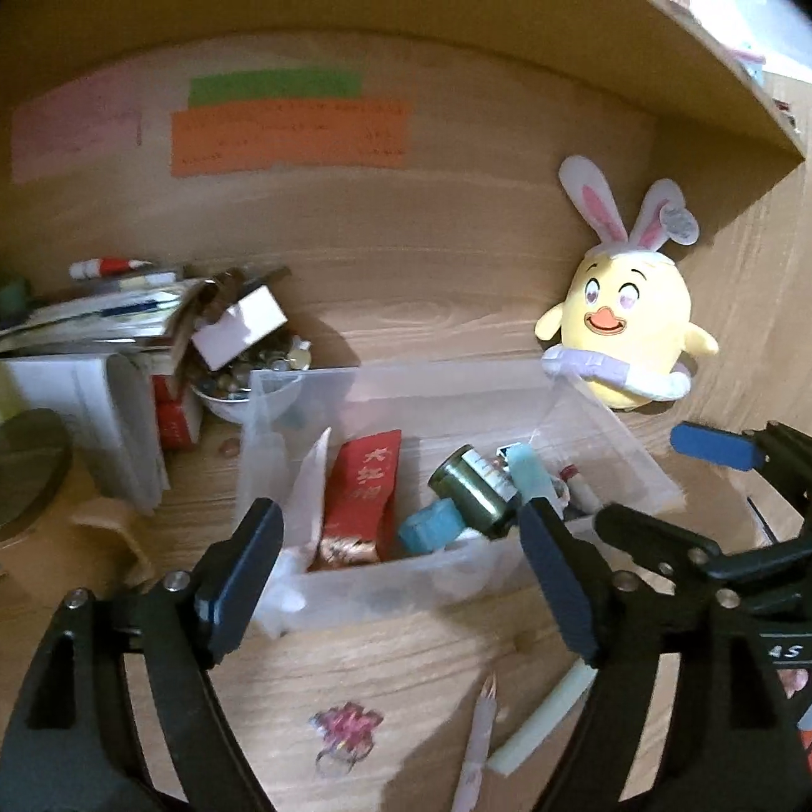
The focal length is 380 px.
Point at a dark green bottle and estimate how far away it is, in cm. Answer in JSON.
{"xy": [473, 493], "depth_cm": 23.3}
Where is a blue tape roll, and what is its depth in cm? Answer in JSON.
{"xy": [430, 531], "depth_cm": 21.7}
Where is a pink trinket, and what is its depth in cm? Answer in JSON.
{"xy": [346, 731], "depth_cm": 14.5}
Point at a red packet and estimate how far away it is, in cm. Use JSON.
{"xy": [362, 493], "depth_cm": 24.4}
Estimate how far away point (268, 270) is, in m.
0.32
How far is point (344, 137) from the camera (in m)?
0.27
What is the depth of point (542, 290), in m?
0.43
